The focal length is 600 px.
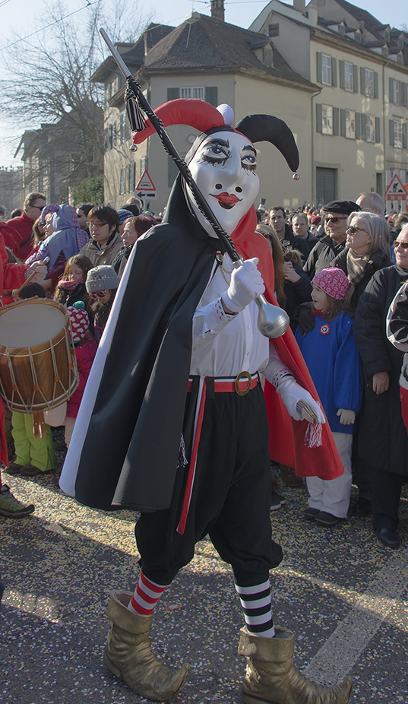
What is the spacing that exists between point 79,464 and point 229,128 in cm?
155

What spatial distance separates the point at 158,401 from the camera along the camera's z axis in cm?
211

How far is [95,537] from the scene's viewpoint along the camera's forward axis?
3721mm

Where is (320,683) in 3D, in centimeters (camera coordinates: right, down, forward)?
(48, 136, 246)

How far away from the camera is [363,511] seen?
162 inches

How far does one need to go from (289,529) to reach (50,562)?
1.49 metres

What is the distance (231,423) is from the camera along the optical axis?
235cm

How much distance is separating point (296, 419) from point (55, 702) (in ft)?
4.81

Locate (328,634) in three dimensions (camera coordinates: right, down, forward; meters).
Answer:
(0.58, 1.31, 2.78)

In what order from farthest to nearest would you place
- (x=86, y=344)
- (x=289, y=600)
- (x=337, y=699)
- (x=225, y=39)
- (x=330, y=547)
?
(x=225, y=39) > (x=86, y=344) > (x=330, y=547) > (x=289, y=600) > (x=337, y=699)

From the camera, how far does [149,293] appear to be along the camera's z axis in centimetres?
230

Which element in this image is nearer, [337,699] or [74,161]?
[337,699]

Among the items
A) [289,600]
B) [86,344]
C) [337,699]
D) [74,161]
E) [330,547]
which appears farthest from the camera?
[74,161]

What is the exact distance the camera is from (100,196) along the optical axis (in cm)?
3443

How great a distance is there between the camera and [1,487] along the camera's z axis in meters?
4.08

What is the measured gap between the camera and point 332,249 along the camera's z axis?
5.12 m

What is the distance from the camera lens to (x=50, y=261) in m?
6.18

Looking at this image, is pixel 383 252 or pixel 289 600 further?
pixel 383 252

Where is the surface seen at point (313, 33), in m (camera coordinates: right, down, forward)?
(5.41, -15.72, 29.38)

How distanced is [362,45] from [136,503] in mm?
37764

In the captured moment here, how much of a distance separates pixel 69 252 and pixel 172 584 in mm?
4075

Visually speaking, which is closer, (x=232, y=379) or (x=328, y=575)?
(x=232, y=379)

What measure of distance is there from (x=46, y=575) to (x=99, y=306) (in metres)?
2.02
